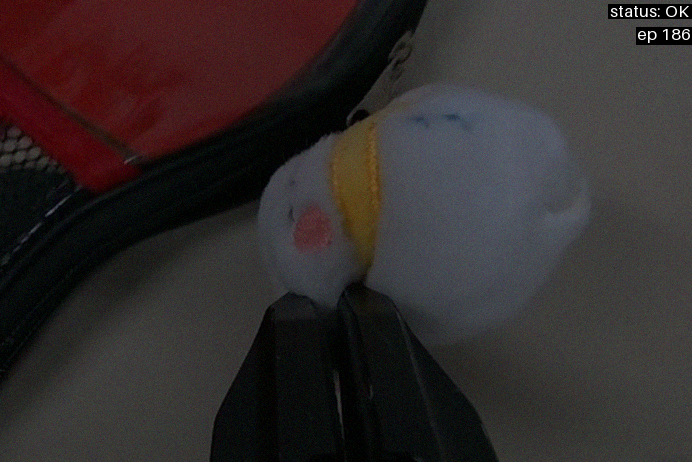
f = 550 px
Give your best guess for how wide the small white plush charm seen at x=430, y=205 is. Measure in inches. 2.1in
